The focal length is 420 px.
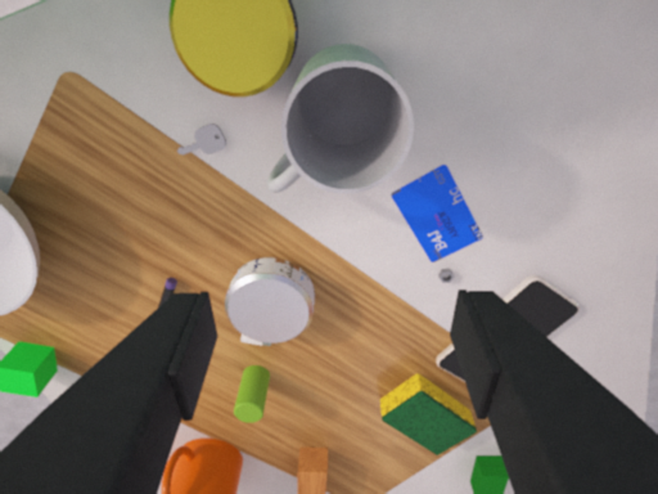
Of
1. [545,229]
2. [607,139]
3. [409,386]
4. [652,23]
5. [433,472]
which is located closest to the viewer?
[652,23]

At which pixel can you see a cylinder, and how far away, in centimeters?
(252,394), 45.1 centimeters

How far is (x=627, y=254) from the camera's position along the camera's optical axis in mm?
406

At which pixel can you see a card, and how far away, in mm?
[437,214], 387 mm

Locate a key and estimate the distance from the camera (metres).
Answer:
(206, 140), 0.354 metres

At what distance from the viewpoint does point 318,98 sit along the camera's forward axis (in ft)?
1.098

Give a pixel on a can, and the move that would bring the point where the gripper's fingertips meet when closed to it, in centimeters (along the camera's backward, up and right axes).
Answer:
(234, 43), offset (-17.2, 15.6, -6.5)

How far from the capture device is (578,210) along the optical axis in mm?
384

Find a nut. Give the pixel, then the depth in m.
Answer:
(447,278), 0.420 m

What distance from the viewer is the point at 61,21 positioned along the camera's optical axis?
1.030 ft

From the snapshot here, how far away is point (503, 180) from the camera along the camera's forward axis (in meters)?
0.371

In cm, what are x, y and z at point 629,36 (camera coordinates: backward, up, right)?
(-31.3, 15.5, 22.1)

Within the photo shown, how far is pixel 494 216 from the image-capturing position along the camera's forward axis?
15.30 inches

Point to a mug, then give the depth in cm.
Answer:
[343,124], 34.4 cm

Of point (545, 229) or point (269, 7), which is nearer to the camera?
point (269, 7)

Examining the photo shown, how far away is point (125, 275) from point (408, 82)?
32.4 cm

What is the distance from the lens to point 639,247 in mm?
402

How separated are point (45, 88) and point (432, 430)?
0.508 metres

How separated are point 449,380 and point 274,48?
39.8cm

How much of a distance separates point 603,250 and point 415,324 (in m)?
0.193

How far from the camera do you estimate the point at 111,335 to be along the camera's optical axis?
46.9 cm

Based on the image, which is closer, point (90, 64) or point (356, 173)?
point (356, 173)

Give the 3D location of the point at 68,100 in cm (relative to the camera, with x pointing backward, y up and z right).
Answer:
(-34.2, 11.8, -21.0)
